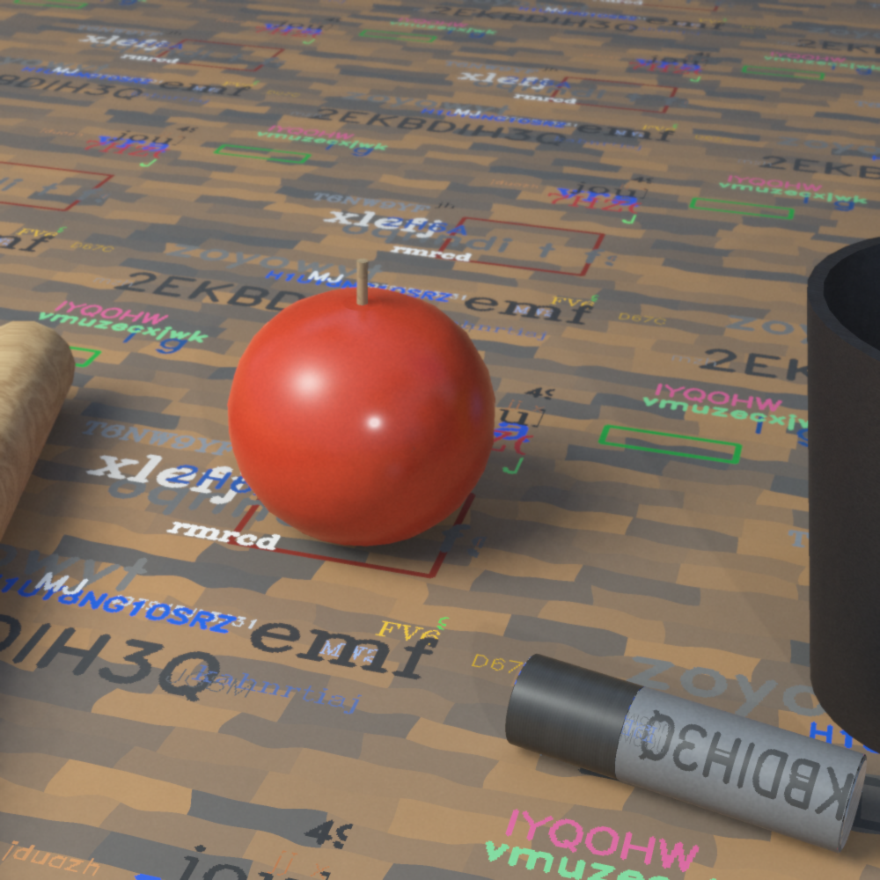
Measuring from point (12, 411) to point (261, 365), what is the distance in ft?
0.228

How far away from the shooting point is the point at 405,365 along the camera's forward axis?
347mm

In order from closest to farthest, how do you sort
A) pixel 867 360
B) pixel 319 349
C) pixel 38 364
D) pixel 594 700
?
pixel 867 360 → pixel 594 700 → pixel 319 349 → pixel 38 364

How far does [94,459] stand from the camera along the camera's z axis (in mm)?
410

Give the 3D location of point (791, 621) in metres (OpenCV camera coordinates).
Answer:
(0.078, 0.040, 0.355)

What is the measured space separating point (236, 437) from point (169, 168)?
0.269m

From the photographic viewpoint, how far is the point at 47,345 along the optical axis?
41.6 centimetres

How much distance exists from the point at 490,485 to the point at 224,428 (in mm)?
75

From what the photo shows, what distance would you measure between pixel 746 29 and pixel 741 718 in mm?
577

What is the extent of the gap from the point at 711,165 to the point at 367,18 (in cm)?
25.3

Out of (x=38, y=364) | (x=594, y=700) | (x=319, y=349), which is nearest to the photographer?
(x=594, y=700)

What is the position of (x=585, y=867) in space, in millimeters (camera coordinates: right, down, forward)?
(26, 76, 287)

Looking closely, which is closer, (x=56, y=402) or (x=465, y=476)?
(x=465, y=476)

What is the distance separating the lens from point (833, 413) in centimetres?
29.0

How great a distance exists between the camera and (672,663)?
340mm

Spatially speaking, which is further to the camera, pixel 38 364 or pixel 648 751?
pixel 38 364

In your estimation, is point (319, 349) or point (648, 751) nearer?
point (648, 751)

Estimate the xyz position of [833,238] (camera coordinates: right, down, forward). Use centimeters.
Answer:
(13.6, -7.0, 55.7)

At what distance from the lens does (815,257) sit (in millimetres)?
542

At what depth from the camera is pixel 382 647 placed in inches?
13.50

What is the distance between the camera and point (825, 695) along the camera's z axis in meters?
0.325

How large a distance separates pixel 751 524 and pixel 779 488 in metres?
0.020

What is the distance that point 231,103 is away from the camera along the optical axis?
67.7 cm
